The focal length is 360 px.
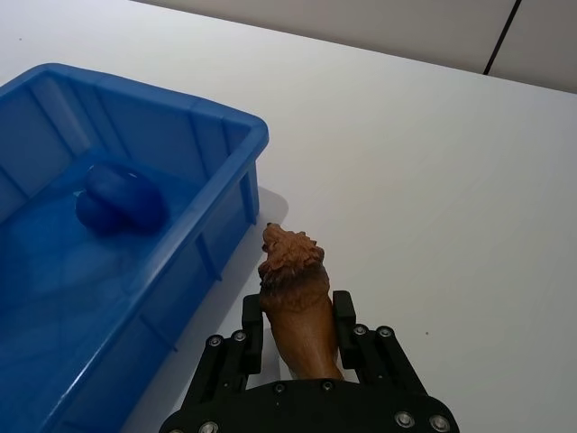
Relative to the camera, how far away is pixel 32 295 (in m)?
0.21

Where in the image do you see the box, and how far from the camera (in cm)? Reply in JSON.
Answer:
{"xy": [179, 102], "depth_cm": 21.2}

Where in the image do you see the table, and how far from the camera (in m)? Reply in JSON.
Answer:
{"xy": [433, 179], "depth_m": 0.270}

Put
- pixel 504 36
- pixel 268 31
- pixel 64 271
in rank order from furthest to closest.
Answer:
pixel 268 31 → pixel 504 36 → pixel 64 271

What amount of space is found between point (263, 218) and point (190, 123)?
8.0cm

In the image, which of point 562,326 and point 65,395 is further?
point 562,326

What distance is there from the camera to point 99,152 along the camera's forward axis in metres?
0.28

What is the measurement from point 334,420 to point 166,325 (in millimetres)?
106

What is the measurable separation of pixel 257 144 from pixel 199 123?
45 mm

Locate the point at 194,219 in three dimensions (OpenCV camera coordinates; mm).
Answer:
(-42, 1, 161)

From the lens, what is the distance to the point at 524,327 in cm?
20.0

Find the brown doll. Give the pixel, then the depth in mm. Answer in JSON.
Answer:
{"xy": [290, 265], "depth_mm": 156}

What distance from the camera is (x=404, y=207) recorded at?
0.26 metres

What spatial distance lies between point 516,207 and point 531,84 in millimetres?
173

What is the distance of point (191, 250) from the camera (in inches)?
6.72

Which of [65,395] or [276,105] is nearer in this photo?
[65,395]

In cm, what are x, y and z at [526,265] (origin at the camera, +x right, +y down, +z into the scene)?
(15.3, 3.1, 22.4)

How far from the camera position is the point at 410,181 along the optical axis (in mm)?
270

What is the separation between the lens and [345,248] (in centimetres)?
23.5

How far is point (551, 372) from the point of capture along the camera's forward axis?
0.18m
